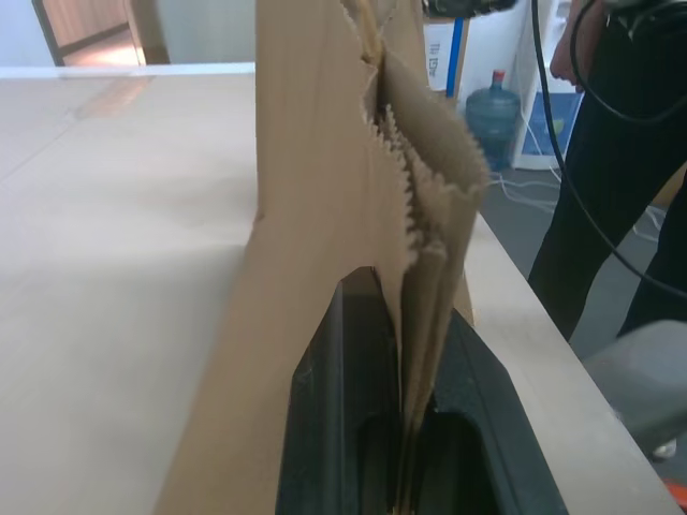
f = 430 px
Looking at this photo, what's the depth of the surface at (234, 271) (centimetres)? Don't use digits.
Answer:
twenty-five centimetres
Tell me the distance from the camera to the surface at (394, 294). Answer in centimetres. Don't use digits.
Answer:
seven centimetres
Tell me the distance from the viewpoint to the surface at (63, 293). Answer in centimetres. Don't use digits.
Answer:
twenty-four centimetres
